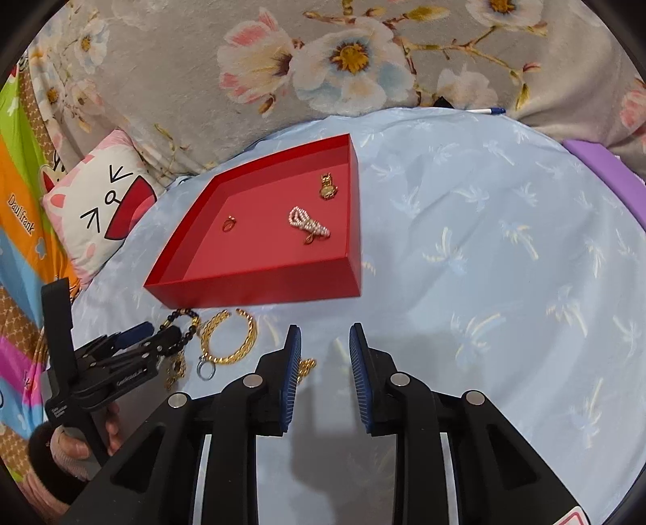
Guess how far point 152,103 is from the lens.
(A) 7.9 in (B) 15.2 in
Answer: B
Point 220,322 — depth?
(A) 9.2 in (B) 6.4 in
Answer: A
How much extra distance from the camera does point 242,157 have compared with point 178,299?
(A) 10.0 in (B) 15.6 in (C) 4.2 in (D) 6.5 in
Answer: A
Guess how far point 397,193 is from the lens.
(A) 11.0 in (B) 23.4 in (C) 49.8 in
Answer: A
